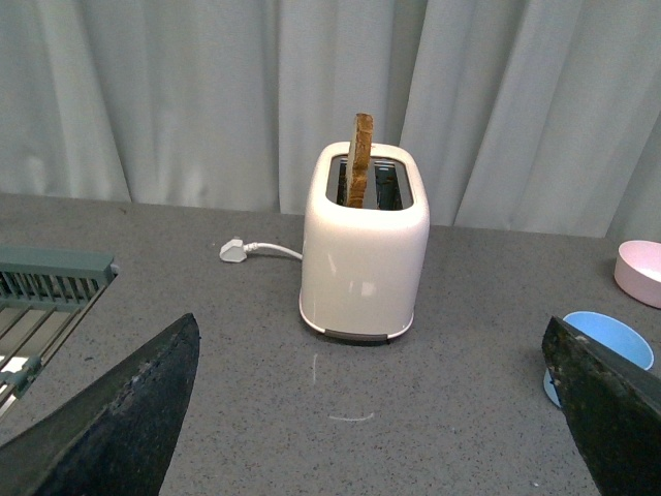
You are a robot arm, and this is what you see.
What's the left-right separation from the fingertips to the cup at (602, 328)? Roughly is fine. Right 27 cm.
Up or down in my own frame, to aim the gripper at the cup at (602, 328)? Down.
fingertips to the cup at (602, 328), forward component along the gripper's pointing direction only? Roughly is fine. 25 cm.
